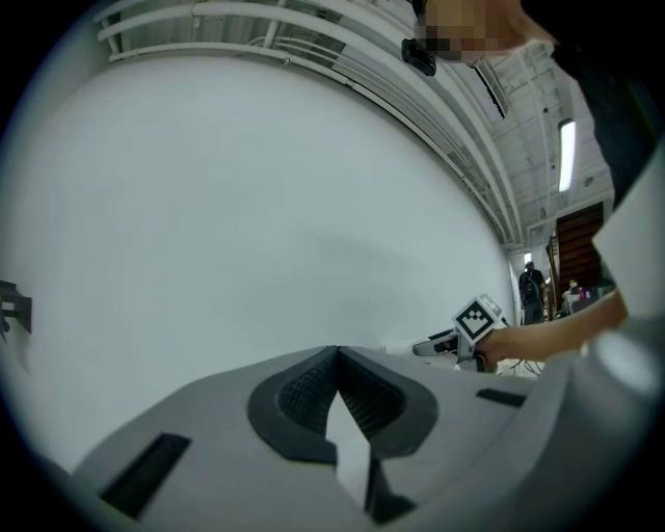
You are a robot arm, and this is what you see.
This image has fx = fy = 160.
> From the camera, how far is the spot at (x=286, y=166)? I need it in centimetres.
about 38.2 cm
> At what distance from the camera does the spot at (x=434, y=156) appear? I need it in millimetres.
about 1142 mm
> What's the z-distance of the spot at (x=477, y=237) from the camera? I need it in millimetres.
about 1154 mm
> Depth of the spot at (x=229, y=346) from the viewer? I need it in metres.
about 0.233 m
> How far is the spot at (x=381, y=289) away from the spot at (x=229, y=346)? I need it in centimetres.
about 38.5 cm
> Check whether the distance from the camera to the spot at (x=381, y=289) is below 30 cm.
no
